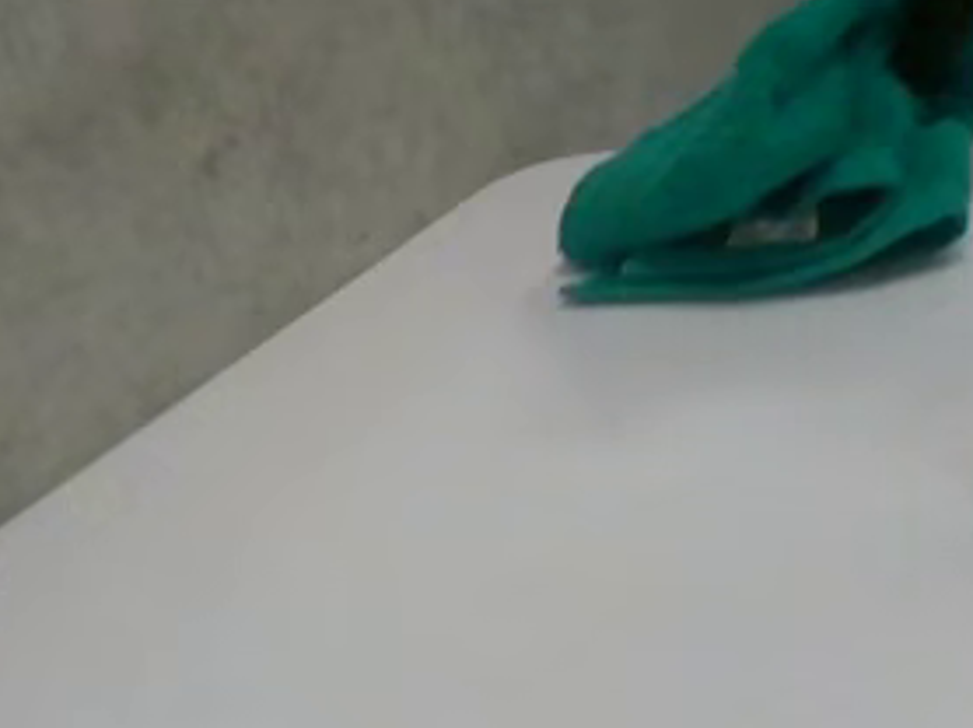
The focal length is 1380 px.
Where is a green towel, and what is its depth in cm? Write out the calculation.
Position in the image: (810, 173)
Edges: (752, 44), (817, 280)
Span in pixels = sqrt((817 - 752)^2 + (280 - 44)^2) = 245 px
Actual span: about 11.5 cm
Distance = focal length * actual span / span in pixels = 1380 * 11.5 / 245 = 64.8 cm
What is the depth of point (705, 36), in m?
1.199
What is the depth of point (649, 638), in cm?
40.0
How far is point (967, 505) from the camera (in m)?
0.411
